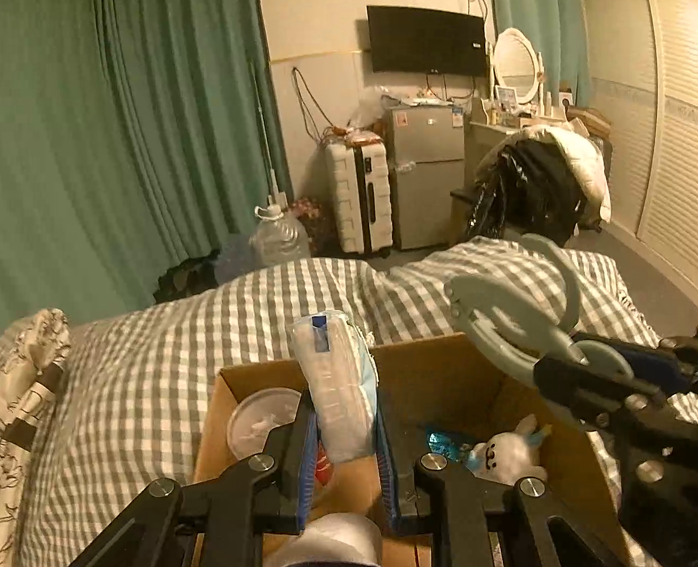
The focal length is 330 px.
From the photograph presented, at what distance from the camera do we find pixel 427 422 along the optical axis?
23.6 centimetres

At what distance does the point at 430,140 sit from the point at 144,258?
5.483ft

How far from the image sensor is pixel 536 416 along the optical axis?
0.183m

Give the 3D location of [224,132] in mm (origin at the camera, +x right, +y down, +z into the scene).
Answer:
(-720, -905, 1686)

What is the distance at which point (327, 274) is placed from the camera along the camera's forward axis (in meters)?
0.414

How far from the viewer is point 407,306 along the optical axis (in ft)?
1.016

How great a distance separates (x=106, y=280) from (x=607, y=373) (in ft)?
5.093

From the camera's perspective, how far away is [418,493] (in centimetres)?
6.5

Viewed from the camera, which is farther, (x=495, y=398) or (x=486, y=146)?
(x=486, y=146)

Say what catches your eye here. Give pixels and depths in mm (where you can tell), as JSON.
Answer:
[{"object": "small white rabbit toy", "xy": [508, 450], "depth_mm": 166}, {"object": "checked bed", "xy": [143, 357], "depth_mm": 282}, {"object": "lidded plastic cup", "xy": [261, 422], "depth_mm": 184}, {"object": "soft tissue pack", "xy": [335, 384], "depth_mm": 96}, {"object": "open cardboard box", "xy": [473, 357]}, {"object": "patterned pillow", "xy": [0, 422]}]

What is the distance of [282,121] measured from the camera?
1.701 meters

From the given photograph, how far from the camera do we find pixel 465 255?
0.371 m

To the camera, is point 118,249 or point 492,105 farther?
point 492,105

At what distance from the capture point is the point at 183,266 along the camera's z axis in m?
1.919

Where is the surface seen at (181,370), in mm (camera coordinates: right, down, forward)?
(-158, 79, 271)

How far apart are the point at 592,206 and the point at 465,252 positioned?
802 millimetres

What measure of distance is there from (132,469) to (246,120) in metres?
1.906
